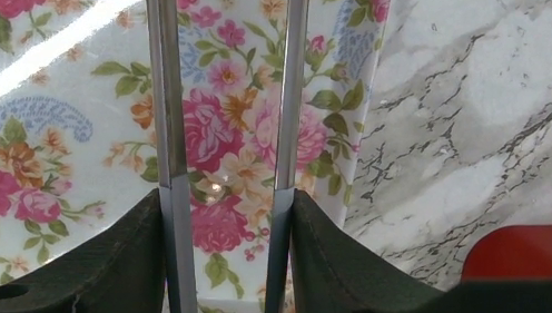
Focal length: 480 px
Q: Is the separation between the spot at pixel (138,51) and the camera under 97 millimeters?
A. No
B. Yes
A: A
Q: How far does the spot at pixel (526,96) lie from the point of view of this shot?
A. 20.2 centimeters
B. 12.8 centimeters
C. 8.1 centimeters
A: A
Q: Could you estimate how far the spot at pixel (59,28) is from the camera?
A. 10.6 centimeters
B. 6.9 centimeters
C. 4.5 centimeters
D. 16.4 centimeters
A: D
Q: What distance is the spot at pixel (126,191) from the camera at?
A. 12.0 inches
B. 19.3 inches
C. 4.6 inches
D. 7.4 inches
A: D
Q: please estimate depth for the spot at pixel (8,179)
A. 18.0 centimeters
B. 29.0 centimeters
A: A
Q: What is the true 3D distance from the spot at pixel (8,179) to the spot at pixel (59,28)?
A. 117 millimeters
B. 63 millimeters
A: B
